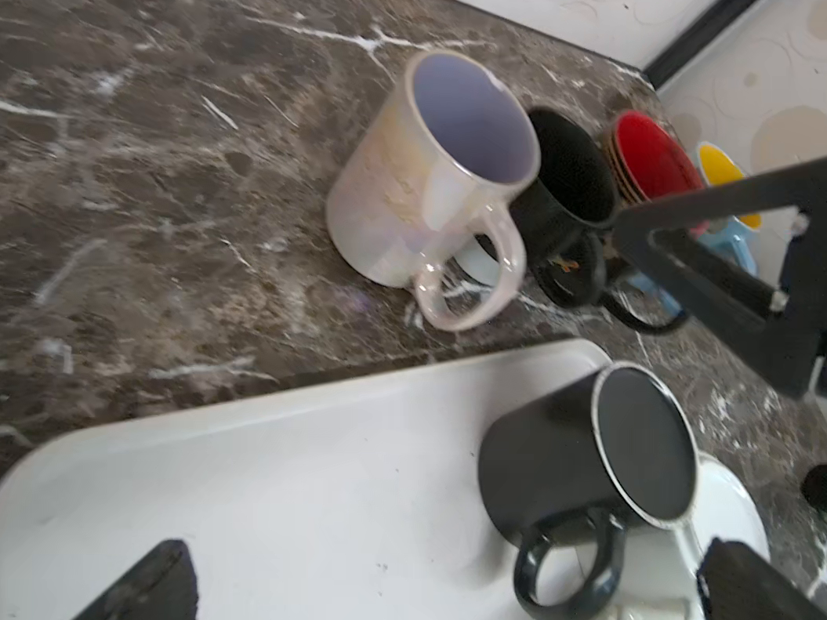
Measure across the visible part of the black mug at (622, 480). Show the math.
Actual size ≈ 11.6 cm
Edges: (506, 537), (695, 445)
Size in pixels = sqrt((695 - 506)^2 + (537 - 445)^2) = 210 px
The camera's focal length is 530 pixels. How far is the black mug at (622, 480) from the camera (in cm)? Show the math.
Distance from the camera = focal length * actual size / size in pixels = 530 * 11.6 / 210 = 29.3 cm
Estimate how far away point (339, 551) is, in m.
0.257
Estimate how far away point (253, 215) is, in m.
0.315
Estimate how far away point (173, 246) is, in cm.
28.0
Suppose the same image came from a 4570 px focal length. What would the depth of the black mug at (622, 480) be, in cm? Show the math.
Distance from the camera = focal length * actual size / size in pixels = 4570 * 11.6 / 210 = 252.4 cm
